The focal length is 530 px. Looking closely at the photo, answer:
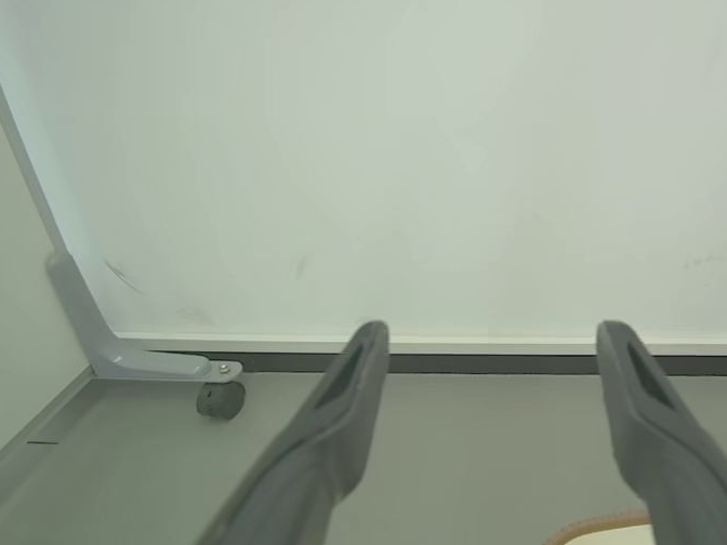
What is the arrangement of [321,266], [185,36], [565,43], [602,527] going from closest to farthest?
[602,527]
[565,43]
[185,36]
[321,266]

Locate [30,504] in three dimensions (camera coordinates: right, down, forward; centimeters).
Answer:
(-40.3, 28.6, 70.8)

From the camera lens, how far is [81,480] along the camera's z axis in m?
0.732

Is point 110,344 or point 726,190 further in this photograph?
point 110,344

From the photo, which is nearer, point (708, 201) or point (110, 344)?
point (708, 201)

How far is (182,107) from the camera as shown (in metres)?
0.707

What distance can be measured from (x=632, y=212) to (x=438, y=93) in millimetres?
292

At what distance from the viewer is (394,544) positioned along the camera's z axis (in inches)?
23.07

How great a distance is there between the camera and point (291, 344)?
0.831 m

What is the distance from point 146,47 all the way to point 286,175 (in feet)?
0.664

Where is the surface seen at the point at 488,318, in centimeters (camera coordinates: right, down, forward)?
(18.5, 6.7, 76.0)

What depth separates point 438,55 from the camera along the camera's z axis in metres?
0.616

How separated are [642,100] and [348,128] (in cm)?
35.6

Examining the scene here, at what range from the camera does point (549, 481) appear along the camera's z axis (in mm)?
621

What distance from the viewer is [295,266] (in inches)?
30.75

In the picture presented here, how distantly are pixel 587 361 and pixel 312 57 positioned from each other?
567 mm

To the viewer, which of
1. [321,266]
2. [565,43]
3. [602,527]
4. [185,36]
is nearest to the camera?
[602,527]

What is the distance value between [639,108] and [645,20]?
95 mm

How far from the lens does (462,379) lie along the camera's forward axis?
0.807 meters

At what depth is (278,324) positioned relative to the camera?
833mm

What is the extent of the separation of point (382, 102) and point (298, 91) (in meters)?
0.100

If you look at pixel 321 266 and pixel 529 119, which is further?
pixel 321 266

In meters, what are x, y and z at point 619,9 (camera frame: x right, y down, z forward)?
(0.279, -0.294, 0.549)
